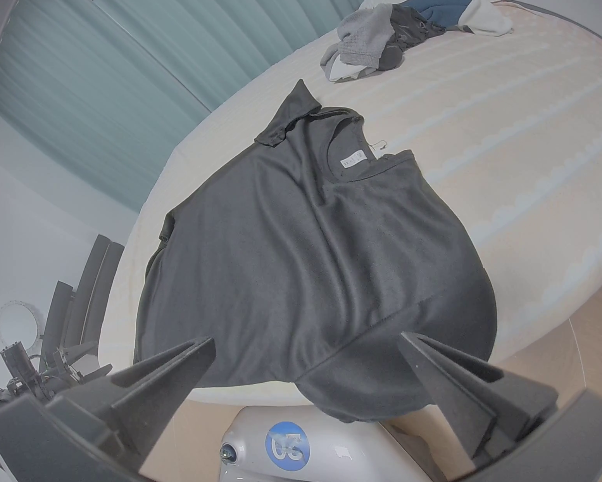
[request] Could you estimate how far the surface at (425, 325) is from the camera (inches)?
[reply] 4.7in
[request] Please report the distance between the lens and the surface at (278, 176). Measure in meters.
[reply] 0.304m
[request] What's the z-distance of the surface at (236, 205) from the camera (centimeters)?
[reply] 33.2cm
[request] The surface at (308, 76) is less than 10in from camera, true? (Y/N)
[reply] N
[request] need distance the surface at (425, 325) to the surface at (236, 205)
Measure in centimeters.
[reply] 31.3cm
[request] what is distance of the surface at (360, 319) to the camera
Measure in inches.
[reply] 5.8in
